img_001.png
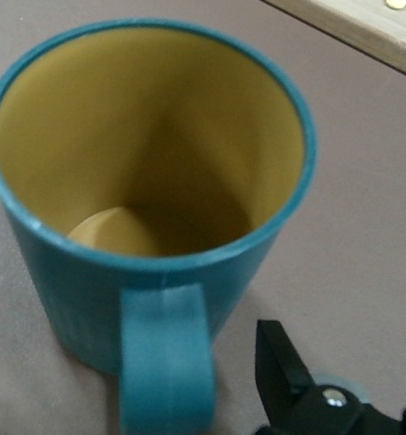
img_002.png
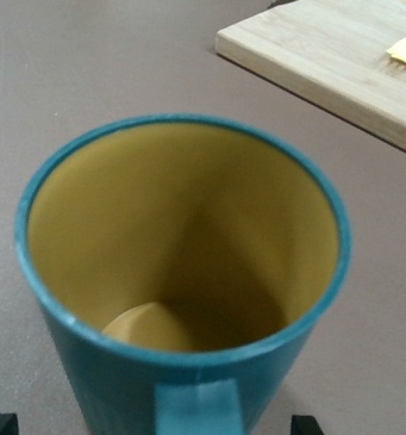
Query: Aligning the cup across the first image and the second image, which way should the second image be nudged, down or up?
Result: up
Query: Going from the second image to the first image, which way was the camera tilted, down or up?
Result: down
